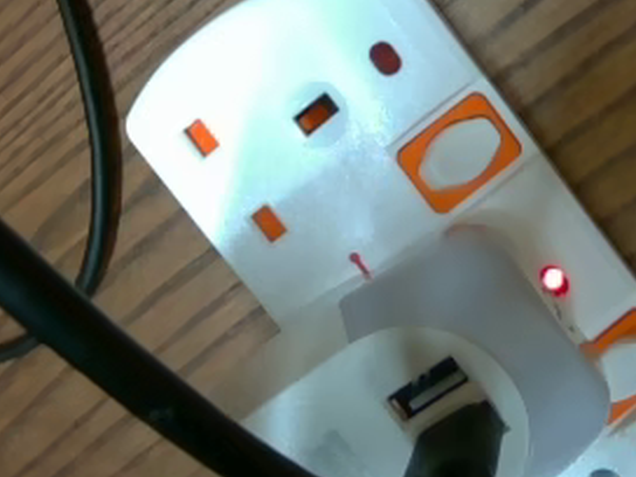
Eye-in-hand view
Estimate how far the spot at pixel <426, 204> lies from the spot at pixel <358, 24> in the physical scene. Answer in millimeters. Around 38 millimeters.
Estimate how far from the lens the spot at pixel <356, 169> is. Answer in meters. That's 0.152 meters.
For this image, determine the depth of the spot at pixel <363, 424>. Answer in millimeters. The depth is 127 millimeters.
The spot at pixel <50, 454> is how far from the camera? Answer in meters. 0.218 meters or so.
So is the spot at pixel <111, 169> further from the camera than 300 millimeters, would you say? no
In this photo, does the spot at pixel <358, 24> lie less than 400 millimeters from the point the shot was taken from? yes
